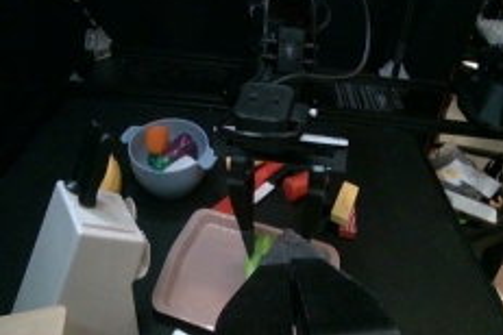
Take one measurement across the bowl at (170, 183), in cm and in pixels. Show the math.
Real size ≈ 12.2 cm
Edge pixels: (160, 120), (183, 194)
Apparent size = √((183 − 160)² + (194 − 120)²) = 77 px
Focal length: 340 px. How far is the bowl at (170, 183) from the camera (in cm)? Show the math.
Depth = focal length × real size ÷ apparent size = 340 × 12.2 ÷ 77 = 53.9 cm
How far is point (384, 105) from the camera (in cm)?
80.3
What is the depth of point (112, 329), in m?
0.342
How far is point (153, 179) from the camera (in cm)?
49.4
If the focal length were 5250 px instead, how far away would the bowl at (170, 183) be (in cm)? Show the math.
Depth = focal length × real size ÷ apparent size = 5250 × 12.2 ÷ 77 = 831.8 cm
